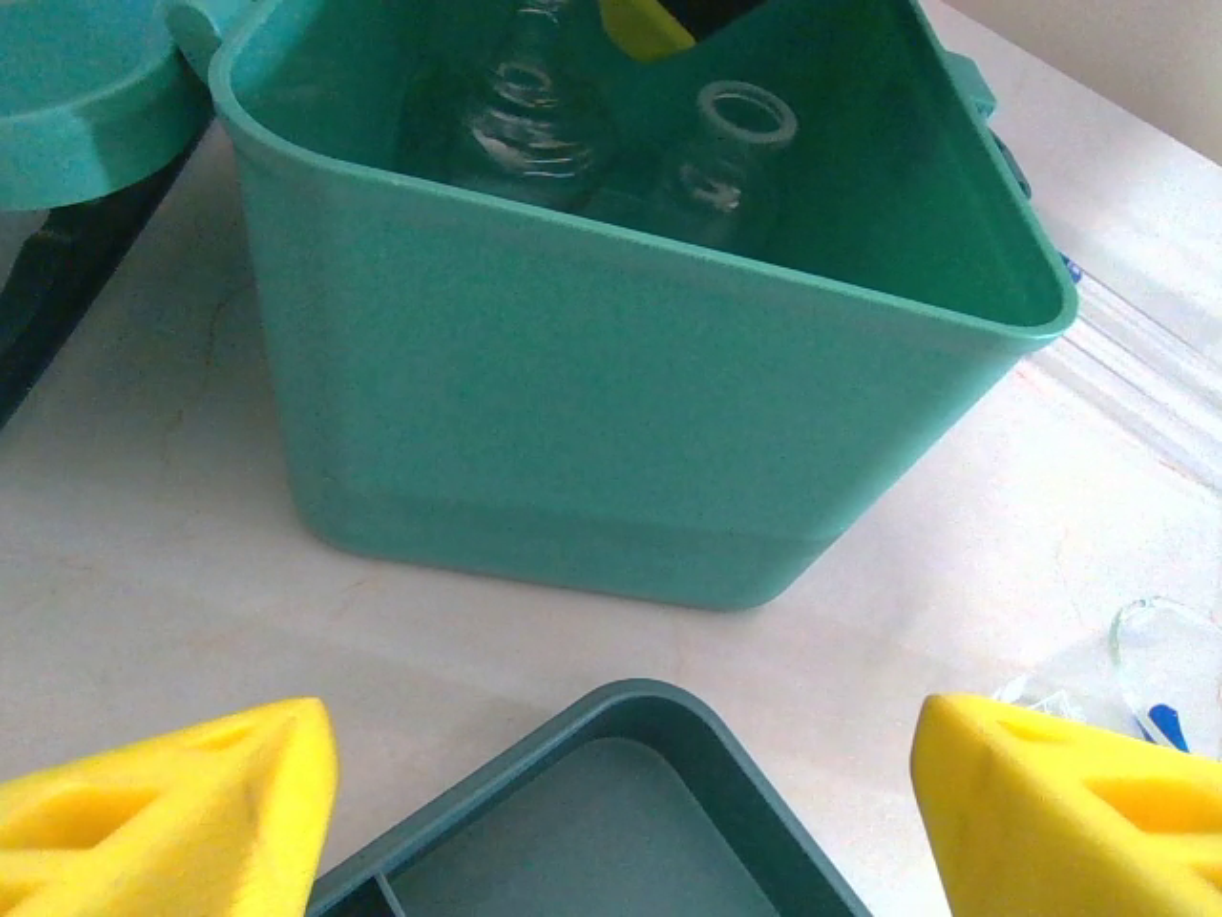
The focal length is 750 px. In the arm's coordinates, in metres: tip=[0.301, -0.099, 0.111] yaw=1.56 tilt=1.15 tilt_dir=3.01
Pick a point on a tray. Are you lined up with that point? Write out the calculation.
Tray: pixel (631, 807)
Where the gripper would land if lowered vertically: (516, 880)
Gap right in the picture ≈ 0.026 m
Gap up in the picture ≈ 0.017 m
Picture right, in the arm's axes = (cos(yaw), sin(yaw)) = (cos(1.56), sin(1.56)) = (0.011, 1.000)
Picture up, in the arm's axes = (-sin(yaw), cos(yaw)) = (-1.000, 0.011)
Move = gap right × picture right + gap up × picture up = 0.026 × (0.011, 1.000) + 0.017 × (-1.000, 0.011) = (-0.017, 0.026) m
Target = tip + move = (0.301, -0.099) + (-0.017, 0.026) = (0.284, -0.073) m
Length of the move = √((-0.017)² + 0.026²) = 0.031 m
Lined up (within 0.02 m)? 0.031 ≥ 0.02, so no
